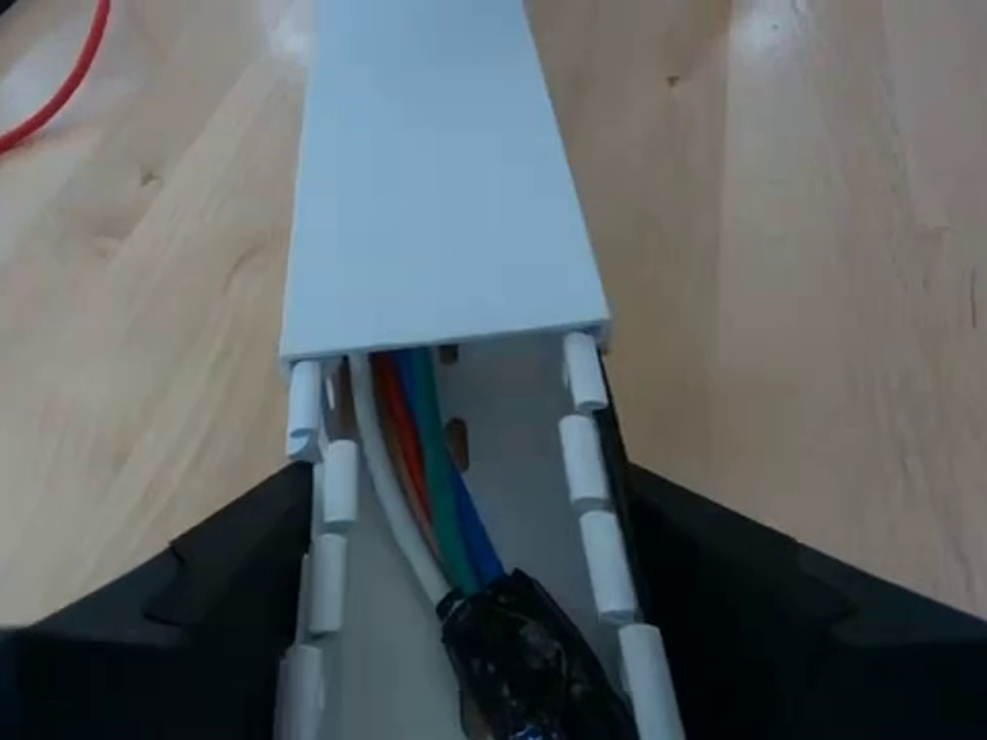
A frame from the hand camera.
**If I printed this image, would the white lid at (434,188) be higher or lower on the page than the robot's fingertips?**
Higher

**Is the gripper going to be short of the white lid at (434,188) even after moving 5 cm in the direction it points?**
No

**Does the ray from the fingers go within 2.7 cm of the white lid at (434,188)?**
No

